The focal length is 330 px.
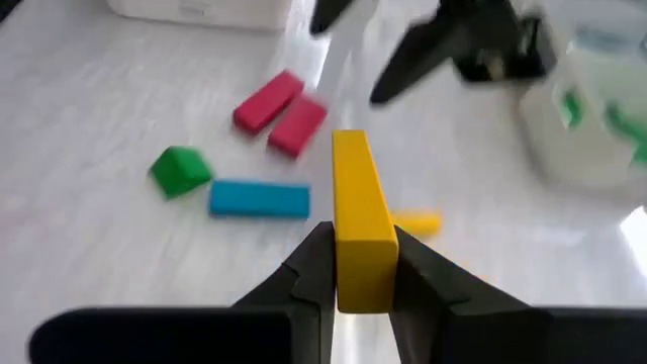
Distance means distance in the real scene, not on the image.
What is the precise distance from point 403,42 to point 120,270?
0.739ft

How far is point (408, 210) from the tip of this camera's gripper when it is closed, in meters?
0.196

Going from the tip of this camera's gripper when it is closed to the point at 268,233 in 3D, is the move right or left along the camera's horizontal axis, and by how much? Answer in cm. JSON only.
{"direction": "left", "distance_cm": 5.2}

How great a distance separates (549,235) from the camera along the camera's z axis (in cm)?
32.2

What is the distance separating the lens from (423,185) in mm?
311

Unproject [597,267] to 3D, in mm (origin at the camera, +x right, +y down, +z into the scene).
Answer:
(268, 83, 318)

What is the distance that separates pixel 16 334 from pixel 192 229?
0.355 ft

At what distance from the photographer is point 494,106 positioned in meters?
0.397

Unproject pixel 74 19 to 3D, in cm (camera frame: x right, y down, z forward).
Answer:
(-22.8, -14.9, 30.0)

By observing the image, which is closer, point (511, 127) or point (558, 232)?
point (558, 232)

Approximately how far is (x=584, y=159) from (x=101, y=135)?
0.442m

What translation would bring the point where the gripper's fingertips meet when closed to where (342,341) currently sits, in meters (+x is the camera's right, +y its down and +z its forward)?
(0.003, 0.092, 0.118)

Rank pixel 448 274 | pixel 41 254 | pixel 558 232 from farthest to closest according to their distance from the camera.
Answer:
pixel 558 232 → pixel 41 254 → pixel 448 274

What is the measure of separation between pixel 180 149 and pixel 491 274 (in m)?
0.276

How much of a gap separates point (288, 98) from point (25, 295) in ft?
0.756

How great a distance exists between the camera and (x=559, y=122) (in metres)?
0.332

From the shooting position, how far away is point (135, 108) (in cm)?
27.3

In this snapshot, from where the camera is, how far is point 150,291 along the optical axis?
0.696ft

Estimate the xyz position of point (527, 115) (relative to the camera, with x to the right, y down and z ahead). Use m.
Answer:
(0.242, -0.078, 0.387)

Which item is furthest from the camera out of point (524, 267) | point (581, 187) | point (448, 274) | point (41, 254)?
point (581, 187)

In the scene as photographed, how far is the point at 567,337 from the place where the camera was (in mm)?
35

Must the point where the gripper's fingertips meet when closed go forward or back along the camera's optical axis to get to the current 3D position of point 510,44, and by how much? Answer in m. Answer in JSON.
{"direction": "forward", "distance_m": 0.055}

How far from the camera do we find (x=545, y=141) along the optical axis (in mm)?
349

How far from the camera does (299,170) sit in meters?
0.285

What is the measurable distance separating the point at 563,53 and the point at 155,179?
42.2cm

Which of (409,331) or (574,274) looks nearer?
(409,331)

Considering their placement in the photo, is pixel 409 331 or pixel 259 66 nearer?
pixel 409 331
